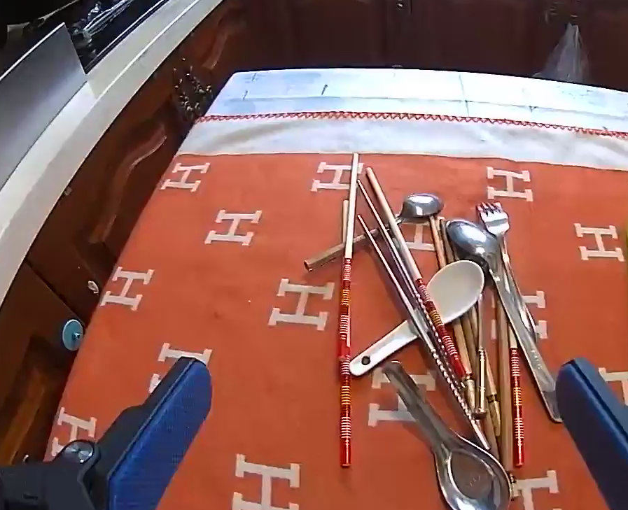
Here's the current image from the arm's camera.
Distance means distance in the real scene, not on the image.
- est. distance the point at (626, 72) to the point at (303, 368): 1.103 m.
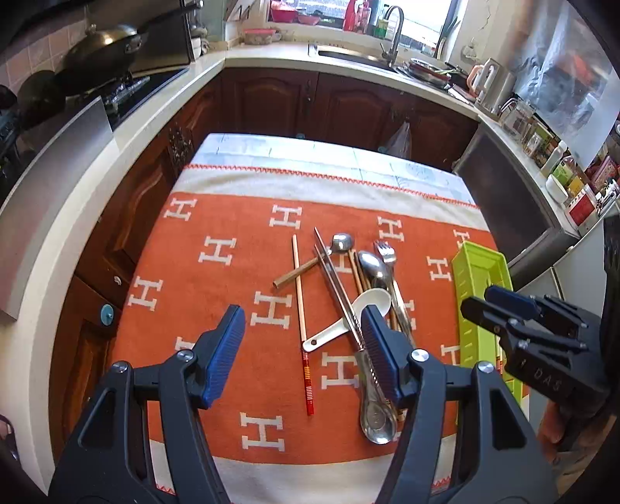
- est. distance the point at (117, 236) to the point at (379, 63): 1.269 m.
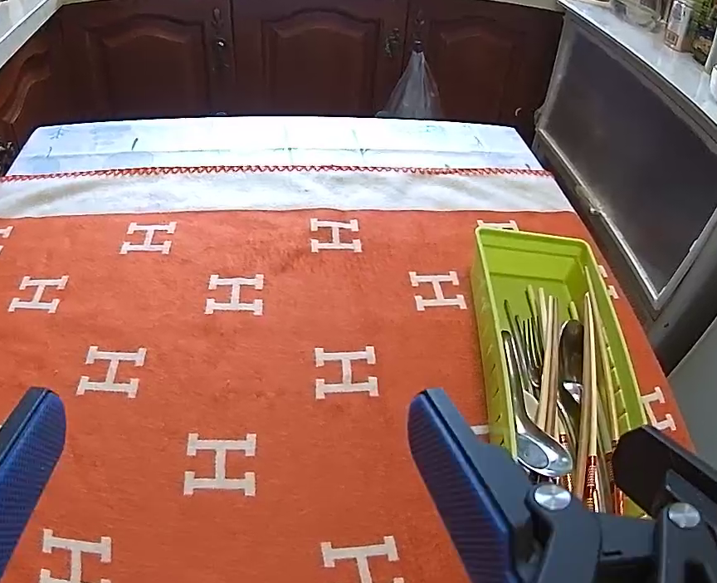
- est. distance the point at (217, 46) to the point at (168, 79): 0.131 m.
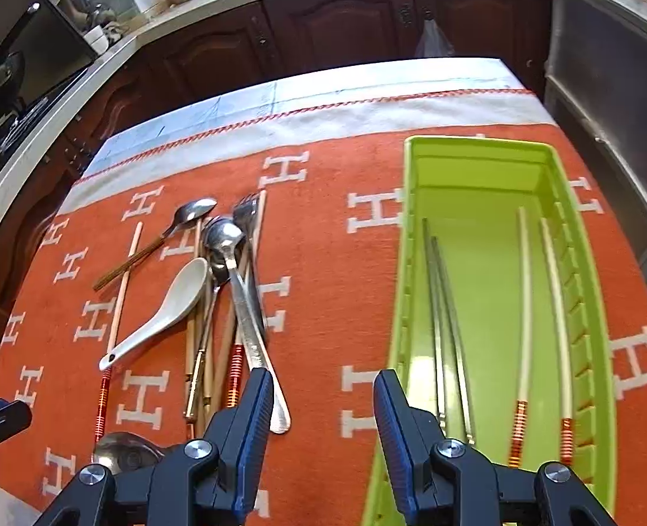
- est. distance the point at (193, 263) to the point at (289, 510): 0.191 m.
